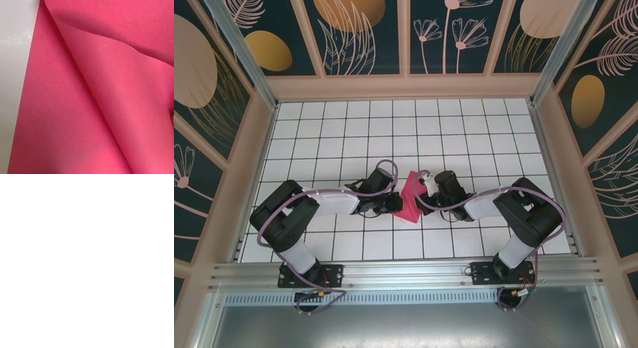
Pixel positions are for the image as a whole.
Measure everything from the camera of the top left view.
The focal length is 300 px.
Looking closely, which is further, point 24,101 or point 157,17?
point 157,17

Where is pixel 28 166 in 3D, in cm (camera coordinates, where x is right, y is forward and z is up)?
(-1.7, 8.5, -2.3)

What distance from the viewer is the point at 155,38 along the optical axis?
0.110 m

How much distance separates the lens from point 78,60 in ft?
0.288

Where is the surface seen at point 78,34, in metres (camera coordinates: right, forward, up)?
(-0.003, 0.085, 0.015)

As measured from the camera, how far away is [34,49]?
8.2cm

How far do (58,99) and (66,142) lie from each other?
0.046ft

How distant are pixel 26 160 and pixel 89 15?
4.8cm

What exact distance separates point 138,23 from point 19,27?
0.145 ft

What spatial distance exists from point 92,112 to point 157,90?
24 mm

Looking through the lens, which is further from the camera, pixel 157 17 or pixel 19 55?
pixel 157 17

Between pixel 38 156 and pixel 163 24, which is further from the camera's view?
pixel 163 24

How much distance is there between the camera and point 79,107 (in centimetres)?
9.3

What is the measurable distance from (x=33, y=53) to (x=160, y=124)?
0.052m

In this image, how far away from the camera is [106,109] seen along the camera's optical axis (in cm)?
9.5

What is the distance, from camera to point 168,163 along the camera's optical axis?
110mm

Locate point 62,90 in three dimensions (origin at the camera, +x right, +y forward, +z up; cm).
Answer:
(-0.7, 8.9, -0.1)

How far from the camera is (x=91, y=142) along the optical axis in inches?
3.84

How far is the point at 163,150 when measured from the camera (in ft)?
0.352

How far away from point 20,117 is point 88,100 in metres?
0.024

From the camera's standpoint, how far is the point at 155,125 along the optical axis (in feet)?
0.340
